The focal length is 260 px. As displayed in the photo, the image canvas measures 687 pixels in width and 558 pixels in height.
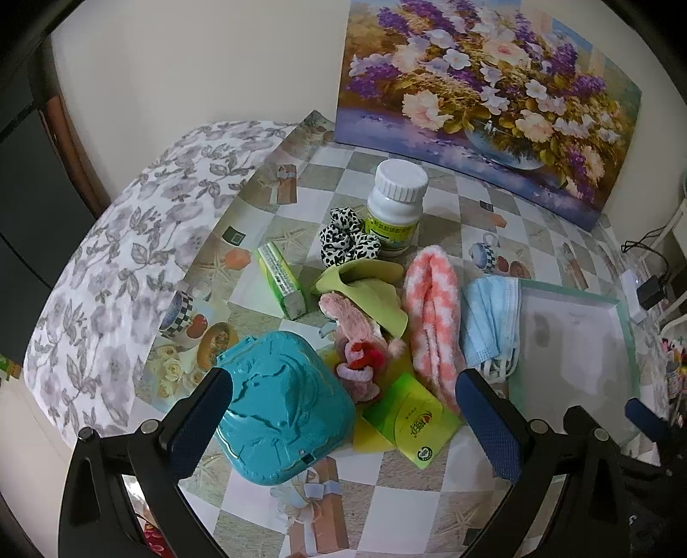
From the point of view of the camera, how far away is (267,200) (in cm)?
32.9

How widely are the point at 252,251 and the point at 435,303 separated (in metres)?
0.205

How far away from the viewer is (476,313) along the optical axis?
0.785 ft

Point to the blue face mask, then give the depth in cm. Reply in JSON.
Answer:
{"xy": [490, 317], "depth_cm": 23.3}

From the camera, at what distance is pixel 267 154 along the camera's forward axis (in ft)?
1.332

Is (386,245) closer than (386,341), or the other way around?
(386,341)

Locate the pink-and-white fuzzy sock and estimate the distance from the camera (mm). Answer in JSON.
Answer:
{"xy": [434, 313], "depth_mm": 213}

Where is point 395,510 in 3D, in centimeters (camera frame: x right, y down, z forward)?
(4.6, 18.5, 16.6)

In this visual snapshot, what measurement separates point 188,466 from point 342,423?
8.9cm

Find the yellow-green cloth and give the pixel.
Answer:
[369, 285]

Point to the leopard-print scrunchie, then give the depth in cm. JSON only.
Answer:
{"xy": [345, 238], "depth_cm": 27.2}

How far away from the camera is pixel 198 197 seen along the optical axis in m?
0.345

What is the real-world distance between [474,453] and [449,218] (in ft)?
0.983

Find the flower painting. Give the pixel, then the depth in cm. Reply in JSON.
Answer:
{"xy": [485, 89], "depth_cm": 28.6}

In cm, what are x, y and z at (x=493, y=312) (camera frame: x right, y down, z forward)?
(15.3, 1.8, 23.6)

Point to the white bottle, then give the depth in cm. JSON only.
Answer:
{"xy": [395, 206], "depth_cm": 23.4}

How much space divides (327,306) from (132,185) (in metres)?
0.505

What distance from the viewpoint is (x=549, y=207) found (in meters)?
0.387

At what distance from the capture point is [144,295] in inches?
10.07

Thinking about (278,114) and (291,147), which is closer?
(291,147)

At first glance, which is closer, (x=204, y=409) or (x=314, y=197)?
(x=204, y=409)

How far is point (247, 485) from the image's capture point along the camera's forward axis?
0.568ft

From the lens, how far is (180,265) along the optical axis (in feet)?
0.920
